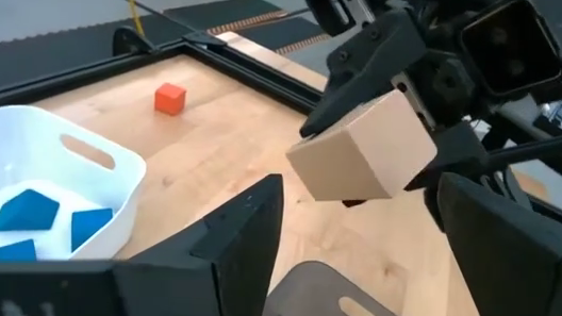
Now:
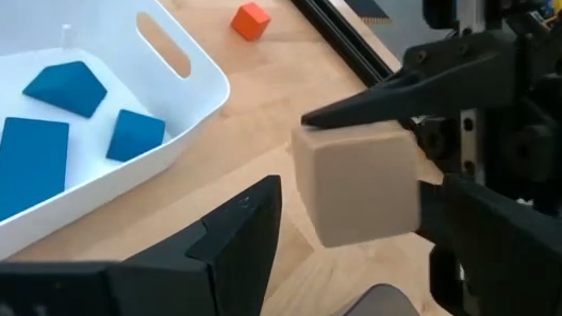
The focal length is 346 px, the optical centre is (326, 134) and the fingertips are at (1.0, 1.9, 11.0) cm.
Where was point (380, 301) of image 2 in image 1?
[310, 276]
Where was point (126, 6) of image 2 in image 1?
[47, 136]
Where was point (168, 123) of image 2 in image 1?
[114, 208]
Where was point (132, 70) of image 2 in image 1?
[73, 178]
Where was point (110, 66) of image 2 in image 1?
[55, 182]
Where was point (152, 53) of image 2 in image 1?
[83, 161]
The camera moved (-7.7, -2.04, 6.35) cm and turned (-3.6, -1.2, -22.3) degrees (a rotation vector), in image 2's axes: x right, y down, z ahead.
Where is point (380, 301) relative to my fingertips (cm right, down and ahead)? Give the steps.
Same point in image 1: (310, 276)
Lens distortion: small
Without the rotation = (310, 276) rotated by (3.6, 1.2, 22.3) degrees = (270, 237)
Parallax in x = 270 - 380 = -110 px
Pixels from centre = 270 - 326 = -56 px
Depth = (focal length × move right - pixels from centre × move ahead) / parallax = (346 × (-7.7) - (-56) × 6.35) / (-110) = (-2664.2 - (-355.6)) / (-110) = -2308.6 / (-110) = 21.0 cm
Right of the camera = (x - centre x) × depth / focal length = (380 - 326) × 21.0 / 346 = 3.3 cm
Down from the camera = (y - centre y) × depth / focal length = (301 - 134) × 21.0 / 346 = 10.1 cm
Offset = (right, down, depth) - fingertips = (3.3, 10.1, 21.0) - (1.0, 1.9, 11.0) = (2.3, 8.2, 10.0) cm
Between the fingers? no
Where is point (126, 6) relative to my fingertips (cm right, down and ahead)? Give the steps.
Same point in image 1: (47, 136)
Lens distortion: small
Without the rotation = (47, 136) rotated by (3.6, 1.2, 22.3) degrees = (80, 11)
Parallax in x = 80 - 126 = -46 px
Pixels from centre = 80 - 326 = -246 px
Depth = (focal length × move right - pixels from centre × move ahead) / parallax = (346 × (-7.7) - (-246) × 6.35) / (-46) = (-2664.2 - (-1562.1)) / (-46) = -1102.1 / (-46) = 24.0 cm
Right of the camera ≈ -14.1 cm
Down from the camera ≈ -8.9 cm
Offset = (right, down, depth) - fingertips = (-14.1, -8.9, 24.0) - (1.0, 1.9, 11.0) = (-15.1, -10.8, 13.0) cm
Between the fingers? no
